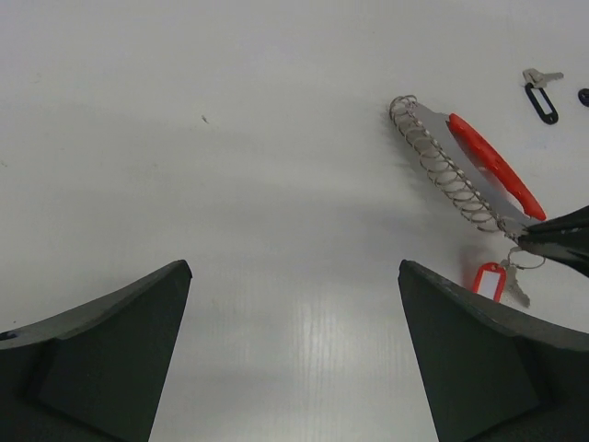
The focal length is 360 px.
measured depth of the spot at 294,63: 0.296 meters
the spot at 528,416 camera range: 0.068 meters
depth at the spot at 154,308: 0.114 meters
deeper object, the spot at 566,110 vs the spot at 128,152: the spot at 566,110
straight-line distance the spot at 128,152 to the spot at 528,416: 0.252 meters
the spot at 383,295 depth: 0.264 meters
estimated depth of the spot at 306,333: 0.243 meters
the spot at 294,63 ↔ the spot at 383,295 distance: 0.198 meters
